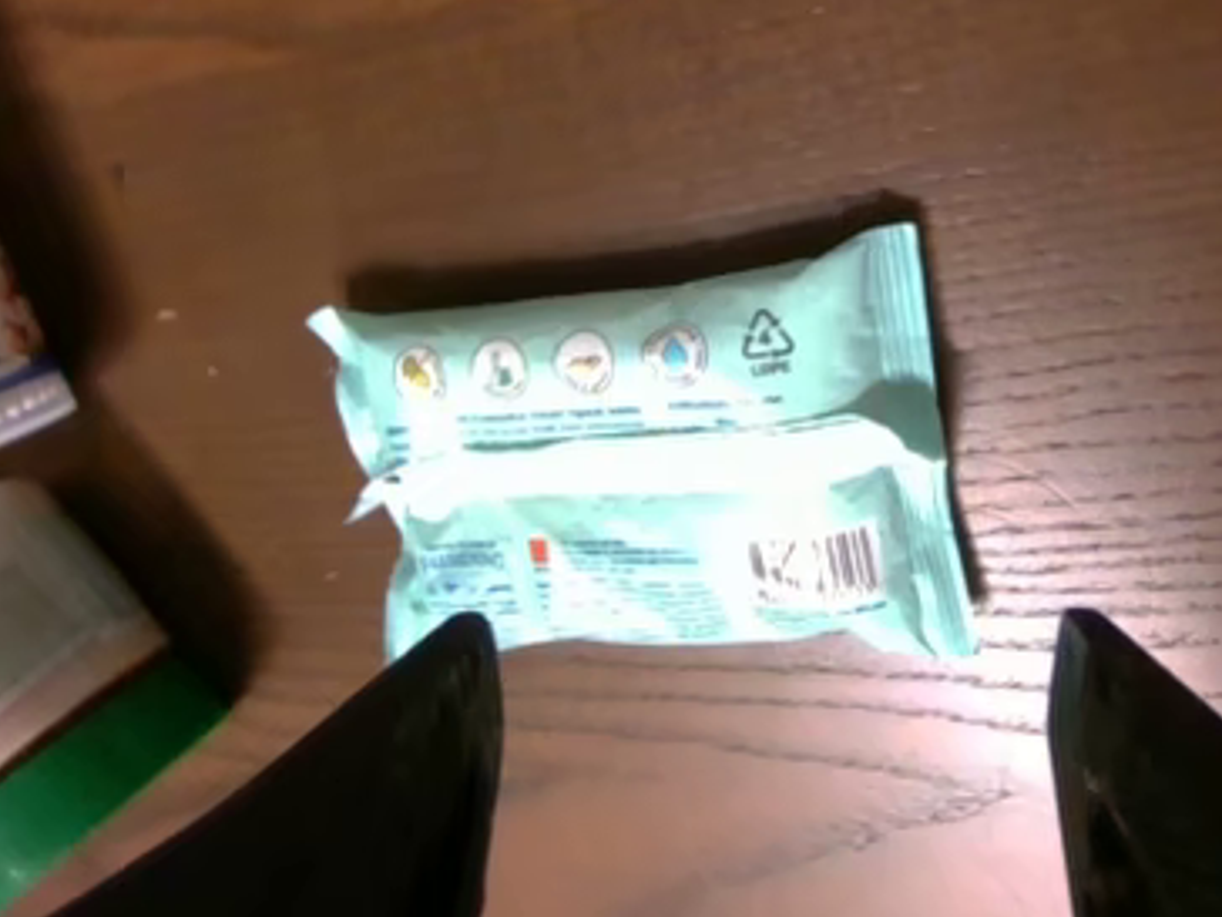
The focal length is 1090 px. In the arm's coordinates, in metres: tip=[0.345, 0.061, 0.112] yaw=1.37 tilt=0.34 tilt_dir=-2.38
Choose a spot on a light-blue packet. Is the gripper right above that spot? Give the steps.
Light-blue packet: pixel (649, 455)
Going straight down, the gripper lands at: (939, 360)
Offset right in the picture ~ -0.054 m
Offset up in the picture ~ -0.020 m
Picture right, in the arm's axes = (cos(yaw), sin(yaw)) = (cos(1.37), sin(1.37)) = (0.199, 0.980)
Picture up, in the arm's axes = (-sin(yaw), cos(yaw)) = (-0.980, 0.199)
Move = offset right * picture right + offset up * picture up = -0.054 * (0.199, 0.980) + (-0.020) * (-0.980, 0.199) = (0.009, -0.057) m
New position = tip + move = (0.345, 0.061) + (0.009, -0.057) = (0.354, 0.004) m
Distance to move = sqrt(0.009**2 + (-0.057)**2) = 0.058 m
Lined up (within 0.02 m)? 0.058 >= 0.02, so no
